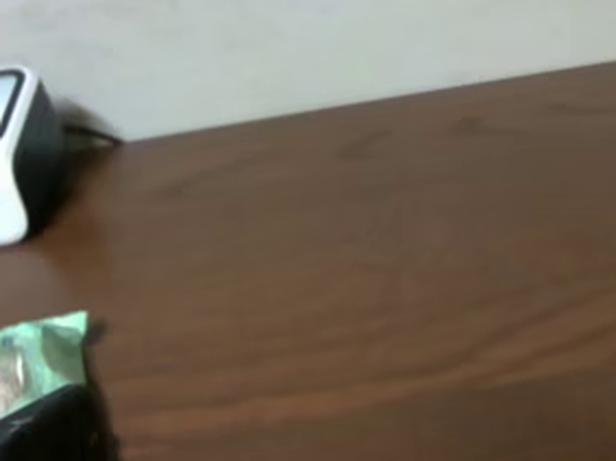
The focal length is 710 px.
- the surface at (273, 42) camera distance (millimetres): 560
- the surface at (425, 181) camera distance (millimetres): 460
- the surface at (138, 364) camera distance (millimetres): 378
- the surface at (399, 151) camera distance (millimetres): 502
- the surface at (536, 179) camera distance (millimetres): 432
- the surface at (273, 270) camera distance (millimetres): 416
